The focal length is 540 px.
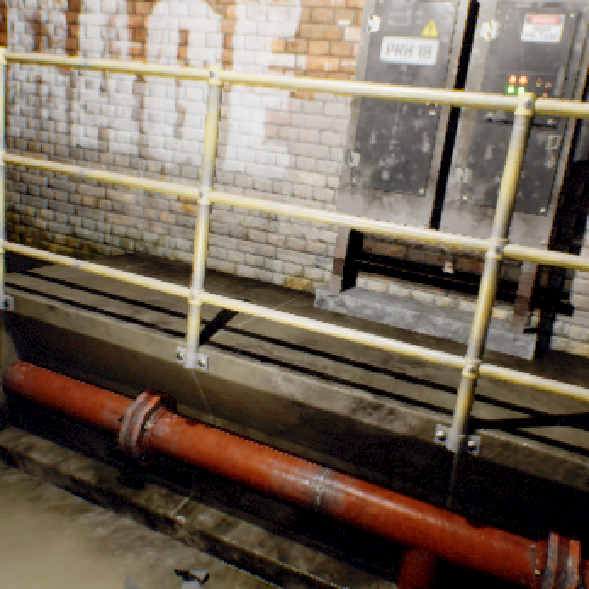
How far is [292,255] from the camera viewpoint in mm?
3844

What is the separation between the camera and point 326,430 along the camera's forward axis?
8.20 ft

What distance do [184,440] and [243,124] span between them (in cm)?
219

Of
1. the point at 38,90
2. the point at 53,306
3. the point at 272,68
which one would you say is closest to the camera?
the point at 53,306

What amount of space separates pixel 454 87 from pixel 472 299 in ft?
4.21

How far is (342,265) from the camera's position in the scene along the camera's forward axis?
11.1 feet

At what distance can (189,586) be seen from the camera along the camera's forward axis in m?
2.45

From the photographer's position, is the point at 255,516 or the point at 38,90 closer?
the point at 255,516

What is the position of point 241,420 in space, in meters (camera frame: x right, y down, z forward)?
(-0.26, 0.64, 2.82)

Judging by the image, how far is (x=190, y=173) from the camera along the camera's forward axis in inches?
160

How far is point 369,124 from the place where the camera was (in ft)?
10.2

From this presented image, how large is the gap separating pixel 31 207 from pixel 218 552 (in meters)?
3.49

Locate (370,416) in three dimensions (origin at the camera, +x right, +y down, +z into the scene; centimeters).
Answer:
(32, 51, 229)

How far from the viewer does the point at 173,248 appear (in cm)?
426

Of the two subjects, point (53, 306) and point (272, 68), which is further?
point (272, 68)

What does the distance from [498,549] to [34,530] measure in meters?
2.15

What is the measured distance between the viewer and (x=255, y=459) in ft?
8.58

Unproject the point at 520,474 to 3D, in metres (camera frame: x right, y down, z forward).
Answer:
(0.87, 0.69, 2.08)

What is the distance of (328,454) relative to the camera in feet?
8.75

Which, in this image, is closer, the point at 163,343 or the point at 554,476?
the point at 554,476

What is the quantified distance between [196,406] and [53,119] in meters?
2.95

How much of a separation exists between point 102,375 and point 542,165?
269 cm

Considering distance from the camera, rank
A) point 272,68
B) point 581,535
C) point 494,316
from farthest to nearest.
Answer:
point 272,68, point 494,316, point 581,535
